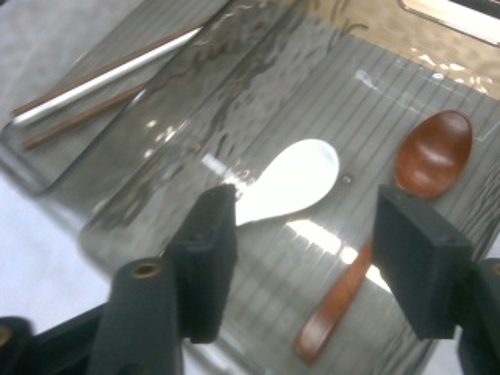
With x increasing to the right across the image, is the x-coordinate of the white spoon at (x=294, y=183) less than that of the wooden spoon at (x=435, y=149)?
Yes
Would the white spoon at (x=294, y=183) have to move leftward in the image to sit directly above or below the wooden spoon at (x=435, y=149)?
No
